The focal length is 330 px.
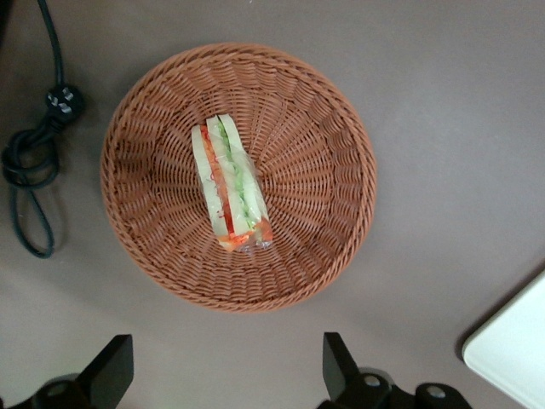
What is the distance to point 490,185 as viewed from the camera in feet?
1.30

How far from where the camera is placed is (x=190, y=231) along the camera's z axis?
1.338 feet

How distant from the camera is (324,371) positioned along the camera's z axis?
0.14 metres

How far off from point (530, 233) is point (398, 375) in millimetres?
265

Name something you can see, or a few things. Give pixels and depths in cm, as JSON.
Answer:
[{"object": "basket", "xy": [341, 129], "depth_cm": 34.2}]

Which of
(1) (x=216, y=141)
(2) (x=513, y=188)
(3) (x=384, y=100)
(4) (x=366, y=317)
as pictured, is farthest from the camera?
(4) (x=366, y=317)

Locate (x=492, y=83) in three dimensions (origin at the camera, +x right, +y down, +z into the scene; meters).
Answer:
(0.241, -0.139, 0.363)

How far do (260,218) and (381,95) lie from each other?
20.8 centimetres

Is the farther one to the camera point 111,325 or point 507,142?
point 111,325

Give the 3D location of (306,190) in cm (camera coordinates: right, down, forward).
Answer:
(3.7, -2.1, 38.8)

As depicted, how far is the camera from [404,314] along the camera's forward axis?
454 mm

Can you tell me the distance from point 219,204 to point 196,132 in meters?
0.10

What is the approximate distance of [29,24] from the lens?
35.8 cm

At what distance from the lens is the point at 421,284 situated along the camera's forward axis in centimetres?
43.9

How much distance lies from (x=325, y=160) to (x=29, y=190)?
358mm

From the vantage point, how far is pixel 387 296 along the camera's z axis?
44.6 cm

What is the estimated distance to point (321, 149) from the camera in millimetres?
380

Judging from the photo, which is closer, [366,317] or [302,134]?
[302,134]
